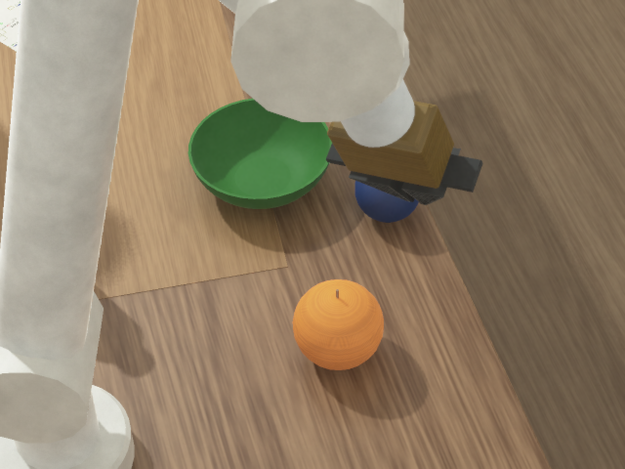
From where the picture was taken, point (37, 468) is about 1.33 metres away.
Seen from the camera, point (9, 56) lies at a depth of 1.74 metres.
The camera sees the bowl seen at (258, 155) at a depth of 1.62 metres.
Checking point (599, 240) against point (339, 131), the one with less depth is point (339, 131).
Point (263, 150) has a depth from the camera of 1.62 metres.
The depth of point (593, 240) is 2.71 metres.
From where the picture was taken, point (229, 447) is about 1.38 metres away.
